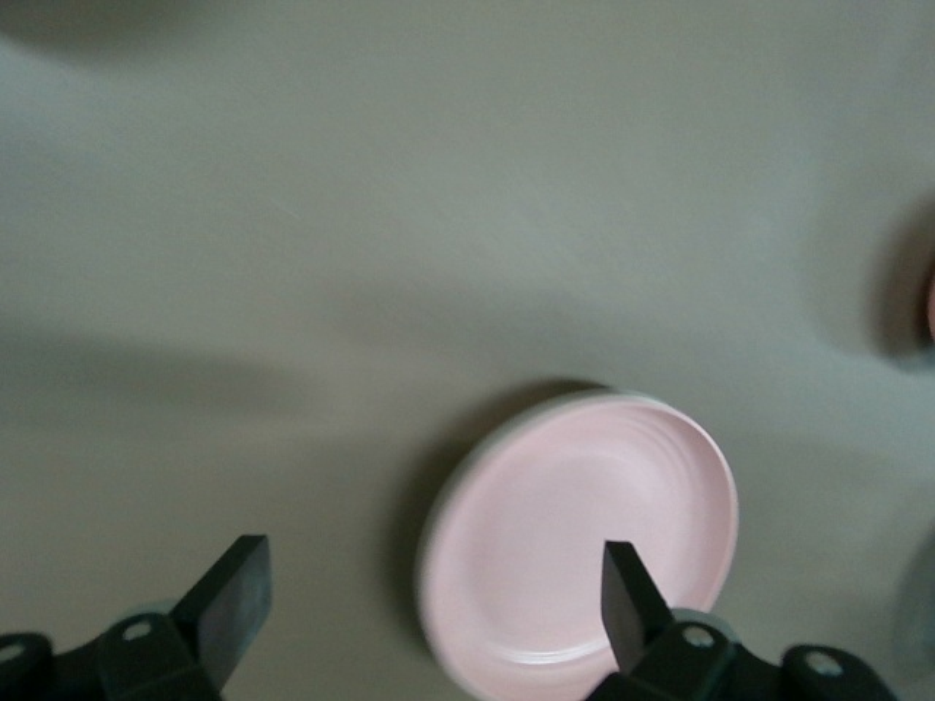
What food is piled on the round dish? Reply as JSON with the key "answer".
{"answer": "There is no food on the dish; it looks empty."}
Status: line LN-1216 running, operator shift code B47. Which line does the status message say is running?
The status message says line LN-1216 is running.
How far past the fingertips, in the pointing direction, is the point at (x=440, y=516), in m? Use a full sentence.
In the gripper's forward direction, the gap from the tips to the point at (x=440, y=516) measures 0.122 m.
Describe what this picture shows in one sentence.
A pale pink plate sits on a plain greyish surface, with two black gripper fingers reaching in from the bottom and part of a reddish object at the right edge.
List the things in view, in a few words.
Pink plate, black gripper fingers, greyish surface, partial reddish object
